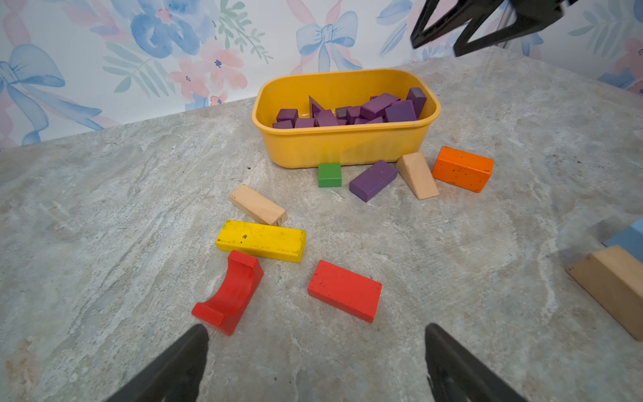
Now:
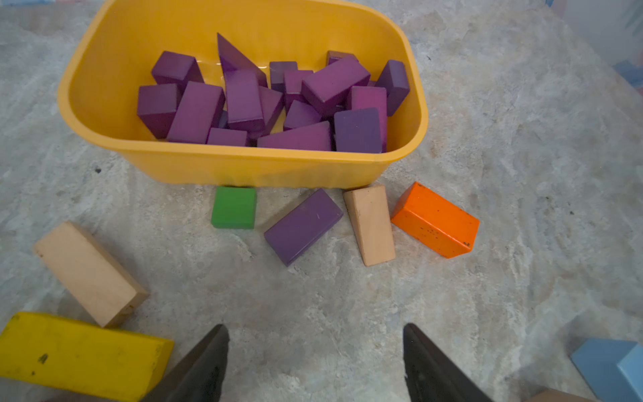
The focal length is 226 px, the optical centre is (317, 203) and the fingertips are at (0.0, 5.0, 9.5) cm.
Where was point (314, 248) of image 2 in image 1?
[382, 193]
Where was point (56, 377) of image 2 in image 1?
[252, 243]
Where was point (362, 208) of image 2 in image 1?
[409, 164]
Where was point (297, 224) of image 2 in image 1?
[370, 176]
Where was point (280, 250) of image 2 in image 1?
[360, 192]
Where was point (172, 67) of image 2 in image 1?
[287, 113]
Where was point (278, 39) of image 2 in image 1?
[339, 95]
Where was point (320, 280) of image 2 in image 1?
[389, 208]
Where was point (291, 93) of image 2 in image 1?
[354, 116]
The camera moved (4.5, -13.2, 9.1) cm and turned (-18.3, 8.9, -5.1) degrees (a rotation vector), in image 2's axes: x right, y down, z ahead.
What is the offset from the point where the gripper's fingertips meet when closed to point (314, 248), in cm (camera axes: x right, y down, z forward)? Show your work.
Match in image 1: (382, 193)
Lens distortion: small
Without the rotation = (382, 193) rotated by (18.3, -8.9, 5.1) degrees = (352, 123)
Shift in y = 123 - 248 = -125 px
Pixels from centre = 123 - 203 = -80 px
Depth = (focal length * move down - pixels from centre * move ahead) / shift = (226 * (-13.2) - (-80) * 9.1) / (-125) = (-2983.2 - (-728)) / (-125) = -2255.2 / (-125) = 18.0 cm
Right of the camera ~ -0.2 cm
Down from the camera ~ 3.4 cm
Offset = (right, down, depth) - fingertips = (-0.2, 3.4, 18.0) - (0.0, 5.0, 9.5) = (-0.2, -1.6, 8.5) cm
Would the fingertips close on that exact spot? no
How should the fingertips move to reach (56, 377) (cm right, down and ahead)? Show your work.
Match in image 1: (252, 243)
Lens distortion: small
Without the rotation = (252, 243) rotated by (18.3, -8.9, 5.1) degrees = (212, 162)
Shift in y = 162 - 377 = -215 px
Pixels from centre = 162 - 203 = -41 px
Depth = (focal length * move down - pixels from centre * move ahead) / shift = (226 * (-13.2) - (-41) * 9.1) / (-215) = (-2983.2 - (-373.1)) / (-215) = -2610.1 / (-215) = 12.1 cm
Right of the camera ~ -14.1 cm
Down from the camera ~ 8.8 cm
Offset = (right, down, depth) - fingertips = (-14.1, 8.8, 12.1) - (0.0, 5.0, 9.5) = (-14.1, 3.8, 2.6) cm
Would the fingertips close on that exact spot? no
